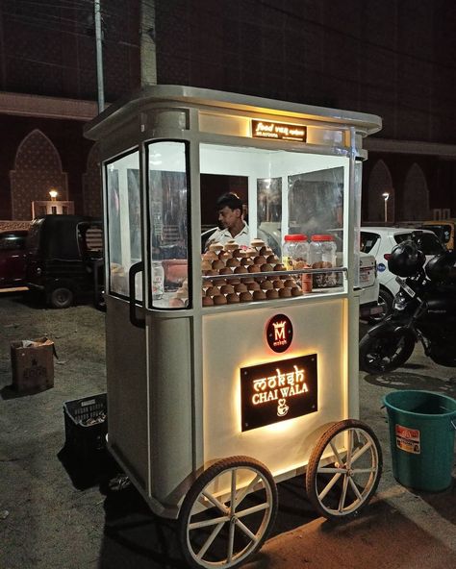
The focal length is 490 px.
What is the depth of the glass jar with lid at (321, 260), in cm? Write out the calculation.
Edges: (322, 234), (323, 288)
Actual span ≈ 38.4 cm
Apparent span = sqrt((323 - 322)^2 + (288 - 234)^2) = 54 px
Distance = focal length * actual span / apparent span = 490 * 38.4 / 54 = 348.4 cm
